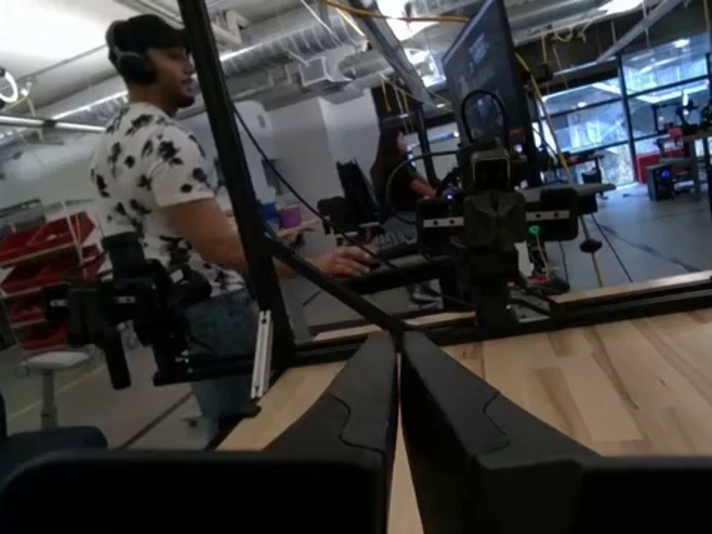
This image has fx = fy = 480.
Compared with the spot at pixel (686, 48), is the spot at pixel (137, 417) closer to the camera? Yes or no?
Yes.

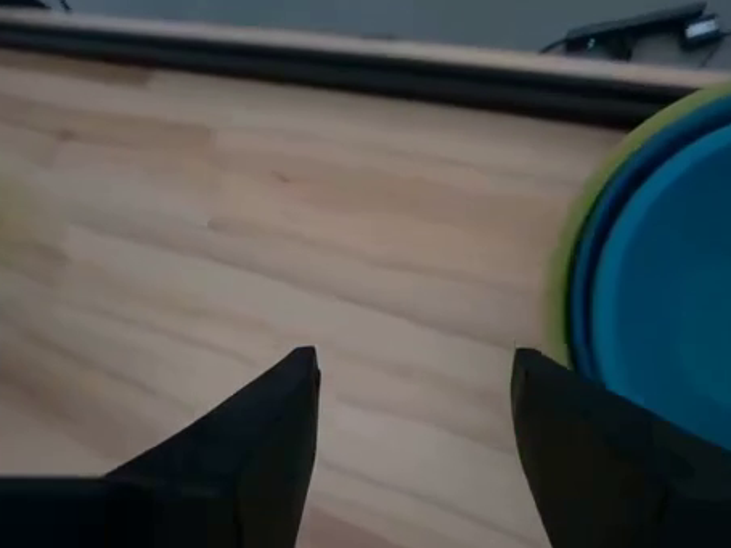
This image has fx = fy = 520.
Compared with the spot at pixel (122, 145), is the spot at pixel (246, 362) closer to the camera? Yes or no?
Yes.

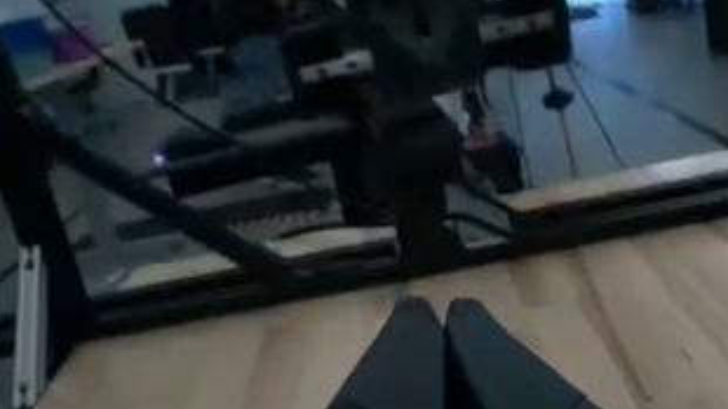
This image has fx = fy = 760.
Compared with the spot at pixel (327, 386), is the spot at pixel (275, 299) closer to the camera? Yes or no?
No.

